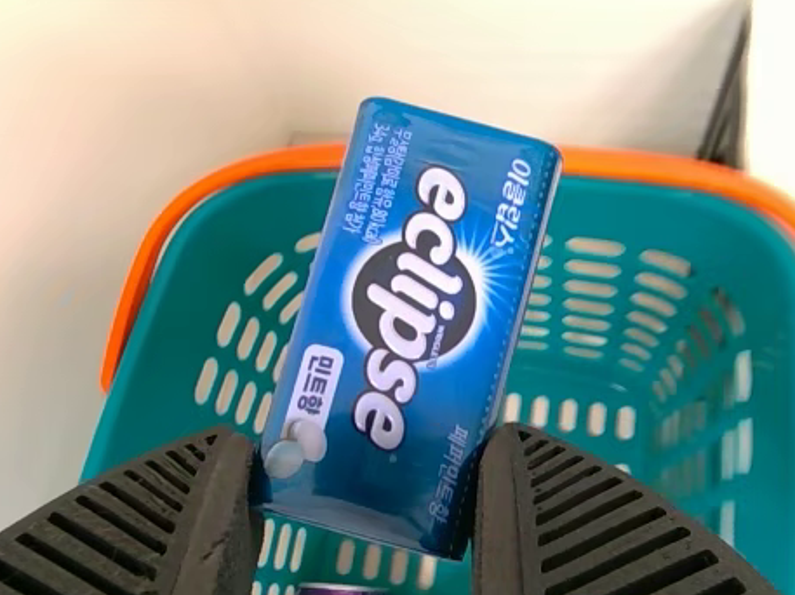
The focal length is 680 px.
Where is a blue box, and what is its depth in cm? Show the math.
Location: (387, 395)
Opposite edges: (353, 535), (457, 118)
Apparent size = √((457 − 353)² + (535 − 118)²) = 430 px
Actual size ≈ 7.5 cm
Distance = focal length × actual size / apparent size = 680 × 7.5 / 430 = 11.9 cm
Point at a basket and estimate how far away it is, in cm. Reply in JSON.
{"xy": [681, 350], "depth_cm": 34.7}
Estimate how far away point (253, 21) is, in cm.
43.2
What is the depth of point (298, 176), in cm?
30.3
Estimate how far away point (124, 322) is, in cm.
27.4
